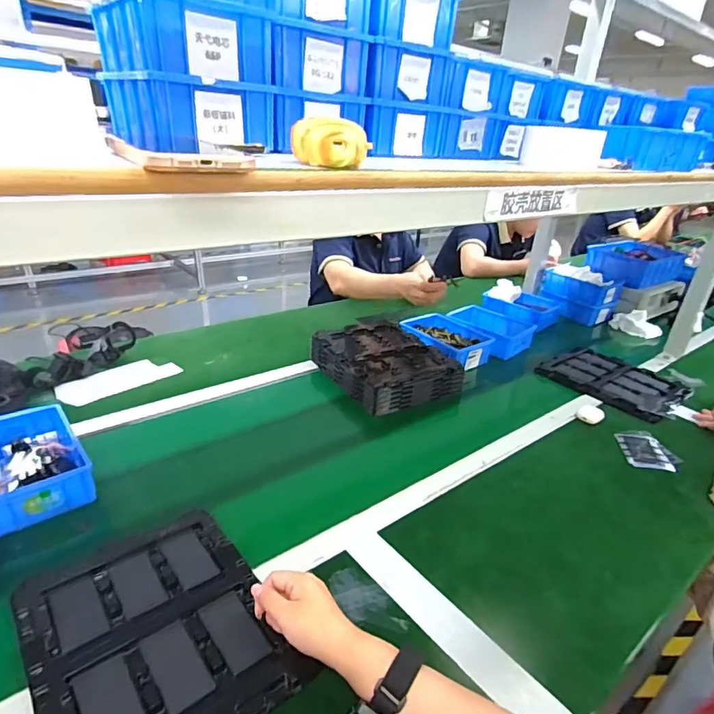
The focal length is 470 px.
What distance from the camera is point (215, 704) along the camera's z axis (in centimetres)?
40.1

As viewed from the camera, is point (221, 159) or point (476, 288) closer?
point (221, 159)

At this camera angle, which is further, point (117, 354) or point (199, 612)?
point (117, 354)

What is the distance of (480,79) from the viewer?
0.717m

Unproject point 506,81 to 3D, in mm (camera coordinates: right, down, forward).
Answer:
(232, -416, 768)

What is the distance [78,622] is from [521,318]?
1173 mm

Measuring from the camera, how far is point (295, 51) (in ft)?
1.803

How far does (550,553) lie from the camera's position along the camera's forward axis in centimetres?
63.6

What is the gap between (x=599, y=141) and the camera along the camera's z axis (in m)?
0.699

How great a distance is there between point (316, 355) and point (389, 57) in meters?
0.582

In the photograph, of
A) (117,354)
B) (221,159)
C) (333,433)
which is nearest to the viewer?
(221,159)

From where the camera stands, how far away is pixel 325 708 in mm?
393

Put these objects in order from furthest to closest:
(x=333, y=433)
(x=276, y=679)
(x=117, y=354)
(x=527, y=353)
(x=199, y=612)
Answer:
1. (x=527, y=353)
2. (x=117, y=354)
3. (x=333, y=433)
4. (x=199, y=612)
5. (x=276, y=679)

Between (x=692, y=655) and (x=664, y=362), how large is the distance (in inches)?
31.73

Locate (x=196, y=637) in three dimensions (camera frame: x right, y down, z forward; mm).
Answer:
(-163, 287, 455)

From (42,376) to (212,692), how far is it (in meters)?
0.727

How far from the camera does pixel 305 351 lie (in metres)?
1.151

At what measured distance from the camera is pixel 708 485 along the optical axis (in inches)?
27.91

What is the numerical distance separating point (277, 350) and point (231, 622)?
2.414ft

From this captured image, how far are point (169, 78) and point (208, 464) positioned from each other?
548mm

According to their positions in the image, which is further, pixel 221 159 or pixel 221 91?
pixel 221 91

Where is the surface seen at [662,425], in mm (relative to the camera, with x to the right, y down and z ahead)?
(609, 140, 906)

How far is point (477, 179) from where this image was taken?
551mm
